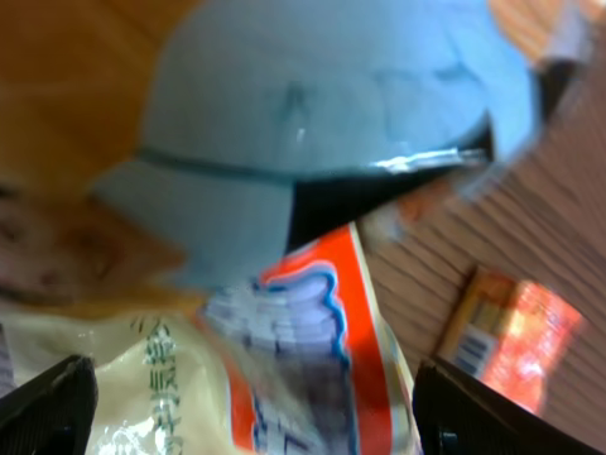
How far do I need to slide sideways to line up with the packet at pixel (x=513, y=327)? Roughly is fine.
10 cm right
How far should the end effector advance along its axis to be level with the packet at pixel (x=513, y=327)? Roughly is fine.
about 6 cm
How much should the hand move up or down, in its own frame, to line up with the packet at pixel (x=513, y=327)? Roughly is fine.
3 cm down
